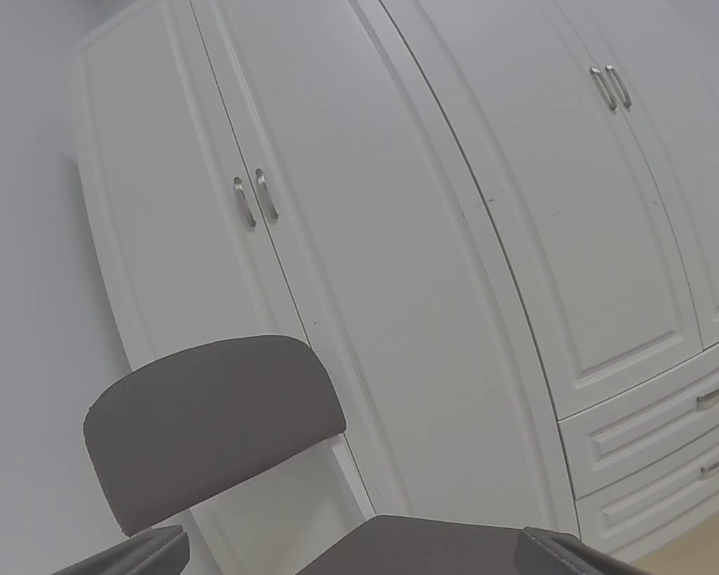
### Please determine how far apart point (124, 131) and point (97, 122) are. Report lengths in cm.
That's roughly 10.7cm.

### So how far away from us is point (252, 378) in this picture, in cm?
Maybe 52.1cm.

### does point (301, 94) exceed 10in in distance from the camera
yes

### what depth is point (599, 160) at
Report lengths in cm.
Maybe 66.3cm.

